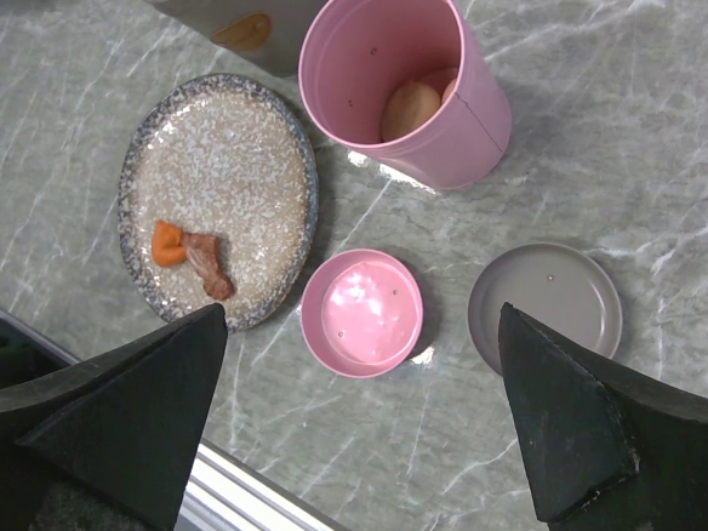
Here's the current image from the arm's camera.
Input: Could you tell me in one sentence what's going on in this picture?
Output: A gripper with two dark fingers hovers over a grey marbled surface holding a speckled oval plate with small orange and brown pieces on it, a pink container, part of a grey container, and two shallow round pieces, one pink and one grey.
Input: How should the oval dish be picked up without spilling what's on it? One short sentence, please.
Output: Grip it by the rim and keep it level so the small pieces don't slide off.
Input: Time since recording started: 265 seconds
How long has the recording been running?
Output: 265 seconds
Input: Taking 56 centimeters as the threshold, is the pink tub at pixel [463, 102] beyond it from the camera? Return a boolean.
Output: false
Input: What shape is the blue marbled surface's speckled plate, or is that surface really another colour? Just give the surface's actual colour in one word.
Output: Grey
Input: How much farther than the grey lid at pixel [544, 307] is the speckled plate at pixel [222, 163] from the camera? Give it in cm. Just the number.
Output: 14.3
